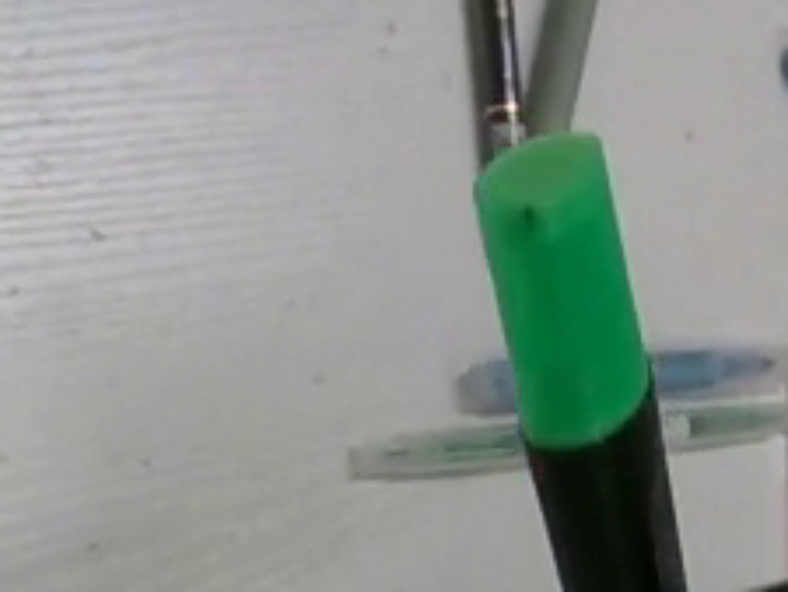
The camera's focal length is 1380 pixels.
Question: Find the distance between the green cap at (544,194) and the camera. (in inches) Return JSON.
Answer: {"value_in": 6.2}

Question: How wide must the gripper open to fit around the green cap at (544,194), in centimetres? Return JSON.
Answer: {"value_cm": 1.6}

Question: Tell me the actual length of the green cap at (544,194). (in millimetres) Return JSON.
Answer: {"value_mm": 37}

